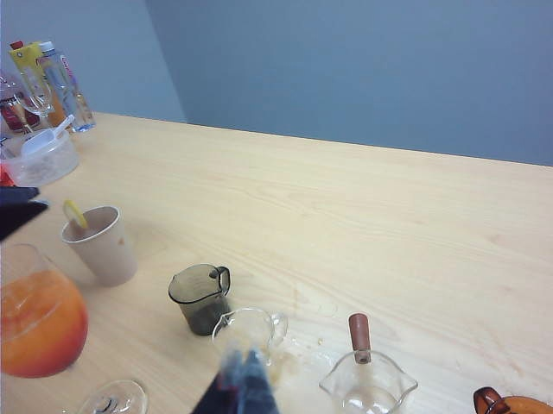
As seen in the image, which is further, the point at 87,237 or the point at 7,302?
the point at 87,237

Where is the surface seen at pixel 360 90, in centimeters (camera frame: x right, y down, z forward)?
(33.2, -48.2, 165.1)

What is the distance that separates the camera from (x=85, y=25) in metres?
2.020

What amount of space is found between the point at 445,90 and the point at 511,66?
0.219 meters

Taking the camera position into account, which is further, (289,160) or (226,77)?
(226,77)

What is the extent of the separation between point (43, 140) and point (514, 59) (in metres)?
1.386

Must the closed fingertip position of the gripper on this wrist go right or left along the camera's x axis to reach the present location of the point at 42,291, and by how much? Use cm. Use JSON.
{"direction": "left", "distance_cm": 17.1}

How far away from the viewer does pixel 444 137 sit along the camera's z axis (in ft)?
5.100

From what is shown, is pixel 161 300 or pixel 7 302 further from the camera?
pixel 161 300

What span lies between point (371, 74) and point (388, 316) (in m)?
1.343

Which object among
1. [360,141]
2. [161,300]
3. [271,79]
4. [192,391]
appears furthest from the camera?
[271,79]

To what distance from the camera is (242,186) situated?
70.8 cm

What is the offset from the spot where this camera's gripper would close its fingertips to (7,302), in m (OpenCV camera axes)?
(-0.195, 0.035, 0.197)

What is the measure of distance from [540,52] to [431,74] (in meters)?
0.338

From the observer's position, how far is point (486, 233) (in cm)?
50.3

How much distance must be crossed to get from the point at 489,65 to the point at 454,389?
1.284 metres

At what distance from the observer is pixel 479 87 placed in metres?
1.380

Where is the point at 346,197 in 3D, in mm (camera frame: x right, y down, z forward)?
(103, -12, 620)

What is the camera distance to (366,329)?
1.214 ft

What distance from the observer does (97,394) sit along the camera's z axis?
41.2 centimetres

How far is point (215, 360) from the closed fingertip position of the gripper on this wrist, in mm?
357

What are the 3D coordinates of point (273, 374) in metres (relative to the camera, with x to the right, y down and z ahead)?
(-0.008, 0.170, 0.397)

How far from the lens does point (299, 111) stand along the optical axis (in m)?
1.933

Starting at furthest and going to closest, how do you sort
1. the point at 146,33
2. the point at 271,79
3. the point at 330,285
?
the point at 146,33 → the point at 271,79 → the point at 330,285

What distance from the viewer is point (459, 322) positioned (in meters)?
0.408

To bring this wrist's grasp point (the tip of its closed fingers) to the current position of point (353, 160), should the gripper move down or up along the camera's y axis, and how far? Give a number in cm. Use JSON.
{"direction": "up", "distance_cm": 11.8}

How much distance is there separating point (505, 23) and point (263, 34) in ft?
3.241
